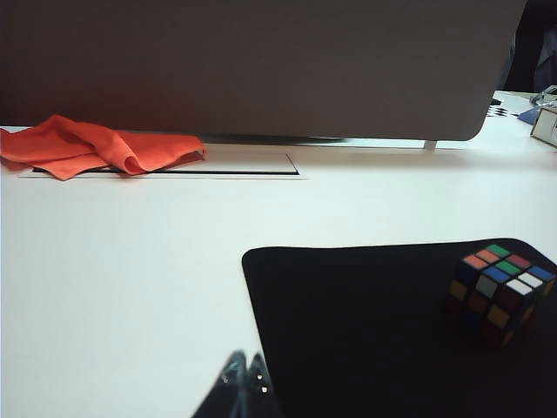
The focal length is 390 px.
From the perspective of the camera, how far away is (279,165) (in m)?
0.654

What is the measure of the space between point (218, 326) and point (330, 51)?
0.505m

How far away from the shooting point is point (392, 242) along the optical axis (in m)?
0.473

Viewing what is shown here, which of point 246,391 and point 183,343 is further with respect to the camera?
point 183,343

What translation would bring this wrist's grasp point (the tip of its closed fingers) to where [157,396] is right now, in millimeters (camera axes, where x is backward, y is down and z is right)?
(-170, 86, -77)

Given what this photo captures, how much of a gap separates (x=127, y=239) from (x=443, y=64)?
0.613 meters

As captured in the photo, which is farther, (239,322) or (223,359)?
(239,322)

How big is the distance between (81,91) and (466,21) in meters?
0.643

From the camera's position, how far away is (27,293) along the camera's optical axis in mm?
335

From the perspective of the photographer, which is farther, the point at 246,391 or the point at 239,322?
the point at 239,322

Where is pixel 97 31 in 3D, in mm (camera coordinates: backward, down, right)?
(-570, -256, -271)

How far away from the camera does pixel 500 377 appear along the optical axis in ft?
1.000

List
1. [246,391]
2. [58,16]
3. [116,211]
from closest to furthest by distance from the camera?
1. [246,391]
2. [116,211]
3. [58,16]

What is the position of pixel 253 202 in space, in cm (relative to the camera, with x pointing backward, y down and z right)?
(-52.6, -1.0, -4.3)

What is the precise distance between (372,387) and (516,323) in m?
0.139

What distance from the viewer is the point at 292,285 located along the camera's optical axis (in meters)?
0.377

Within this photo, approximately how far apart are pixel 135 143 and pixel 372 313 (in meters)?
0.454

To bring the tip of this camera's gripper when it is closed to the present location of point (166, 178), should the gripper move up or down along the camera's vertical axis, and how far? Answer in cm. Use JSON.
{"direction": "up", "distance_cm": 8.2}

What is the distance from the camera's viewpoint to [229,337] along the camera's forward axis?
0.316 metres

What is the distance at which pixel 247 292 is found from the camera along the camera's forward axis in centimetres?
36.7

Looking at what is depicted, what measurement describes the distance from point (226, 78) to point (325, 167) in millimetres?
218

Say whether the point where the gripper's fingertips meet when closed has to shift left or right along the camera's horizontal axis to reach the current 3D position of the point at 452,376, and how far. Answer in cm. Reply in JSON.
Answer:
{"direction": "right", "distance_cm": 13.5}

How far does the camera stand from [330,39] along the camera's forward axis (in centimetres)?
64.7

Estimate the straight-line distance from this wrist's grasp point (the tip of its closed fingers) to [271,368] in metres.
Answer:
0.212

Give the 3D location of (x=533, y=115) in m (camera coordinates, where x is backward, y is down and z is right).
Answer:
(-1.142, -0.273, 0.711)

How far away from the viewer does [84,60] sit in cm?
58.7

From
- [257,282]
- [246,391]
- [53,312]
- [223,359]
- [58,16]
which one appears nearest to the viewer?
[246,391]
